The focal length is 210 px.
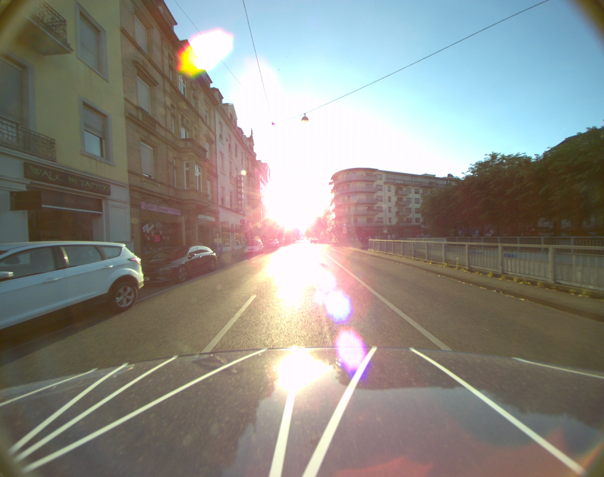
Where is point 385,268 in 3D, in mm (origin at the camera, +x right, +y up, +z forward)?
(4103, -1386, 10629)

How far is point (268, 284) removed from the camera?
7711 mm

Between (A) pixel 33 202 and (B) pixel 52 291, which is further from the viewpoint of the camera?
(A) pixel 33 202

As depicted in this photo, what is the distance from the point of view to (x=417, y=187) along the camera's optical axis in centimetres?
6032

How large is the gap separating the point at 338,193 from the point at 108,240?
162 feet

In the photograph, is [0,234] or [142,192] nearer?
[0,234]

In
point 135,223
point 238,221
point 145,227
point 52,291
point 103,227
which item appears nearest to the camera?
point 52,291

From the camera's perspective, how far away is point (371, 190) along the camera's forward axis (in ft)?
171

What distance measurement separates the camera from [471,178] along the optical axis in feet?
70.3

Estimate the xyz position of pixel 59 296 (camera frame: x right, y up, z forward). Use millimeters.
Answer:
(-4260, -973, 3704)

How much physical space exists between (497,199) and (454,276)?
1634 cm

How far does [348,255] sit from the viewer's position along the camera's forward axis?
18.3 meters

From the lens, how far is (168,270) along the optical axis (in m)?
7.62

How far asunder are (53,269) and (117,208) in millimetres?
8562

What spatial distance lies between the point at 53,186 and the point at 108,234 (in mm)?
2731

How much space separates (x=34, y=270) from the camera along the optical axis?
3.79 metres

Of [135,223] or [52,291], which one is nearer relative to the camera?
[52,291]

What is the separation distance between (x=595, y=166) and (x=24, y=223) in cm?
2729

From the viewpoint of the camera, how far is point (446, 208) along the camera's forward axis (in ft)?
74.4

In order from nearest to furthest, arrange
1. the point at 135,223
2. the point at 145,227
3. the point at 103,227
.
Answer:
the point at 103,227, the point at 135,223, the point at 145,227

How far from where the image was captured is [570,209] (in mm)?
13878

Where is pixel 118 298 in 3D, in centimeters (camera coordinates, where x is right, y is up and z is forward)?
(-421, -132, 484)

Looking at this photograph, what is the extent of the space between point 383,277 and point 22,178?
1306 cm
